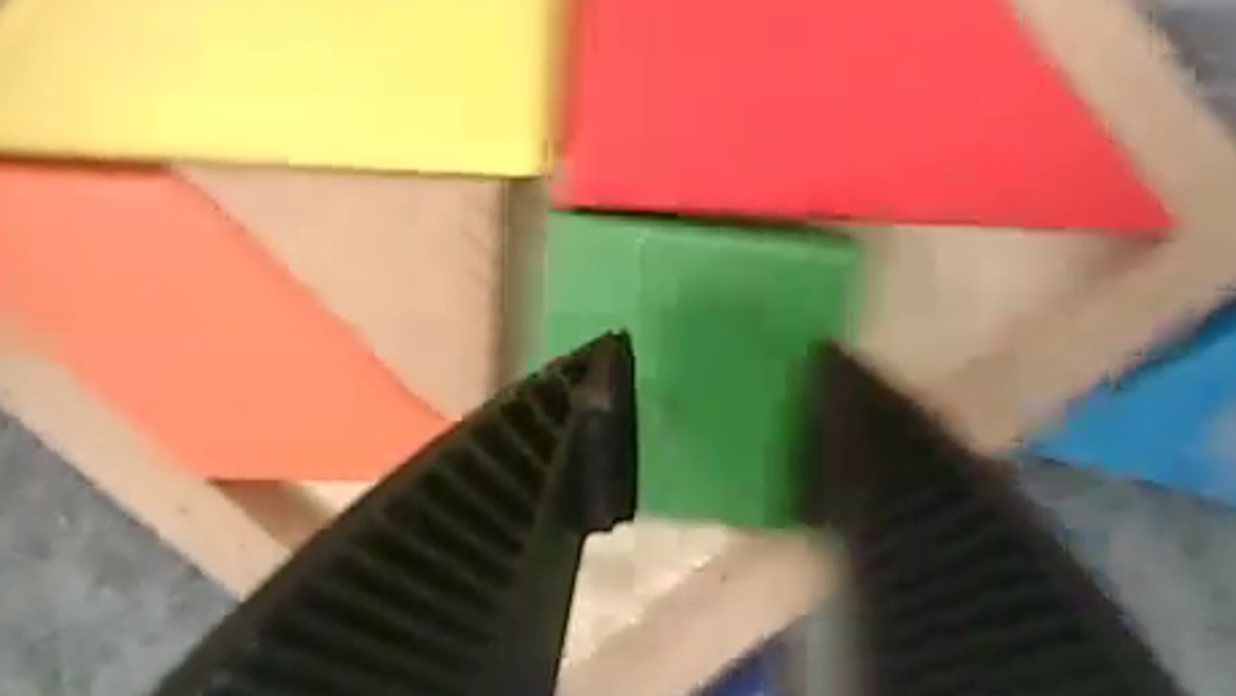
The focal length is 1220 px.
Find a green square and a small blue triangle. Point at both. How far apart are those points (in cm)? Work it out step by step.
Green square: at (724, 306), depth ~ 13.3 cm
Small blue triangle: at (1215, 419), depth ~ 15.0 cm
Offset across the image ~ 6.2 cm
Depth offset = 15.0 - 13.3 = 1.7 cm
Distance = sqrt(offset across the image**2 + depth offset**2) = sqrt(6.2**2 + 1.7**2) = 6.4 cm
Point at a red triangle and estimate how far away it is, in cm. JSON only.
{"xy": [794, 55], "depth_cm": 12.8}
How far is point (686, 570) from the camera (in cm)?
15.6
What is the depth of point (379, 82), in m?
0.13
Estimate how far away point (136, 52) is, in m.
0.12
